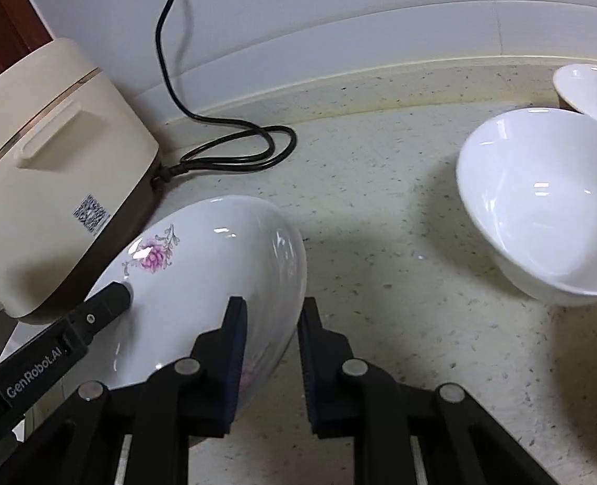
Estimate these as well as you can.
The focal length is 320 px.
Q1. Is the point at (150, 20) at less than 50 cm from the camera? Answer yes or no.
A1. Yes

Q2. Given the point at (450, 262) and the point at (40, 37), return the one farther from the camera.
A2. The point at (40, 37)

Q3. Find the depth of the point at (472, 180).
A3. 12.6 cm

